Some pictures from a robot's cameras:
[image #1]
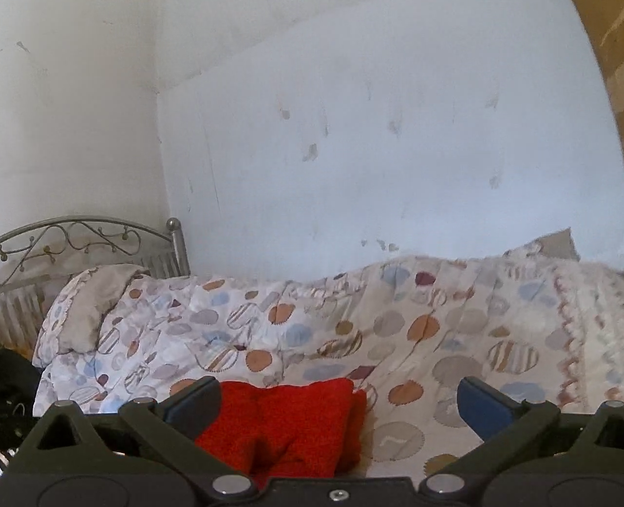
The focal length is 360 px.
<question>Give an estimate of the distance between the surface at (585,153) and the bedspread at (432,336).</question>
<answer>That's roughly 1.18 metres.</answer>
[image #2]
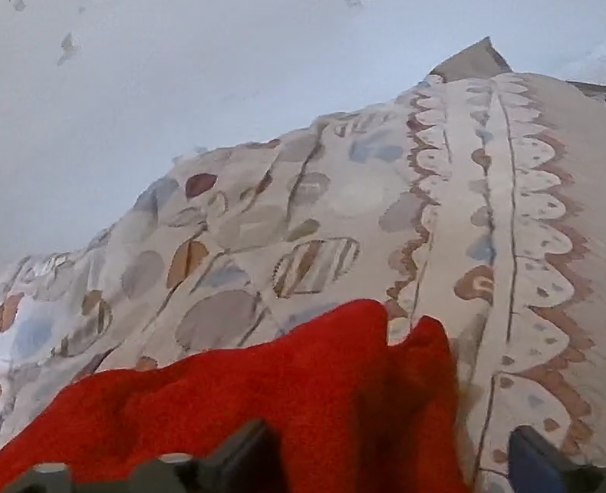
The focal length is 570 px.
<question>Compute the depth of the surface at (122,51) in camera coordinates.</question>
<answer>Around 1.44 metres.</answer>
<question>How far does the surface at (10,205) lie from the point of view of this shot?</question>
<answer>I'd estimate 1.65 metres.</answer>
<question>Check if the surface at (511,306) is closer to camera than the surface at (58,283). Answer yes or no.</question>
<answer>Yes</answer>
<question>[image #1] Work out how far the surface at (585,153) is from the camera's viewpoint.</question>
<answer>Around 1.10 metres.</answer>
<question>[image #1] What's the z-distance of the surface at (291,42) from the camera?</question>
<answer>Its depth is about 1.59 metres.</answer>
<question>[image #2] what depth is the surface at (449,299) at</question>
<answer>It's roughly 0.30 metres from the lens.</answer>
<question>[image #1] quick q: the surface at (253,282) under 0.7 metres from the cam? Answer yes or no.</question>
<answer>No</answer>
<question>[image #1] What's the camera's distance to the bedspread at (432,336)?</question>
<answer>0.54 metres from the camera.</answer>
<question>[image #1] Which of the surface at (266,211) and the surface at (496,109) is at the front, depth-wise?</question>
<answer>The surface at (496,109) sits closer.</answer>
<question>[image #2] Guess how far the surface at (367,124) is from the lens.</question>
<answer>The depth is 0.67 metres.</answer>
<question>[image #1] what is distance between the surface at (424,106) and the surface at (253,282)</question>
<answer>roughly 1.02 metres</answer>
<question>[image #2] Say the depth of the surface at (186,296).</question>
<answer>Estimated at 0.49 metres.</answer>
